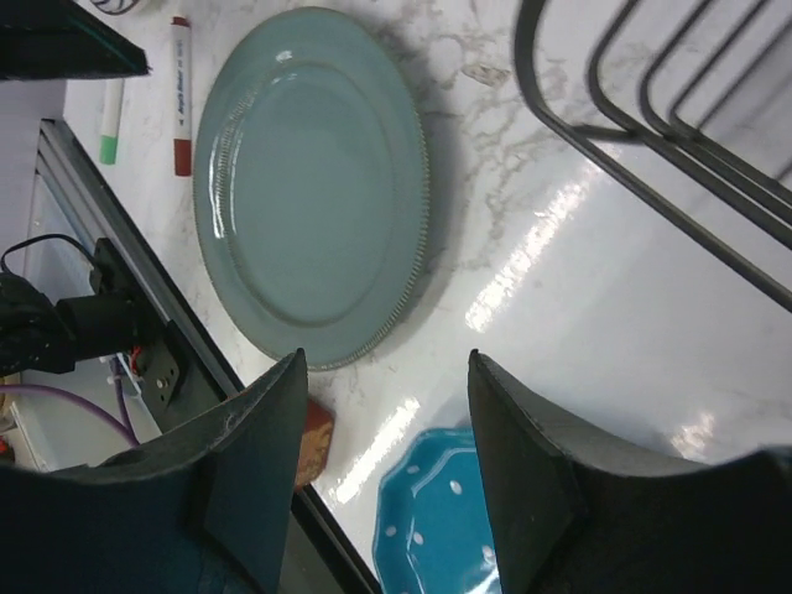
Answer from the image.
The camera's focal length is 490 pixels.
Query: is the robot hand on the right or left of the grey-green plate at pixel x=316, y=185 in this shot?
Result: Right
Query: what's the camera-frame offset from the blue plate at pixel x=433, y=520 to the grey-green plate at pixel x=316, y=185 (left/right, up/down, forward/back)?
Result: 7.4 centimeters left, 20.4 centimeters up, 3.5 centimeters forward
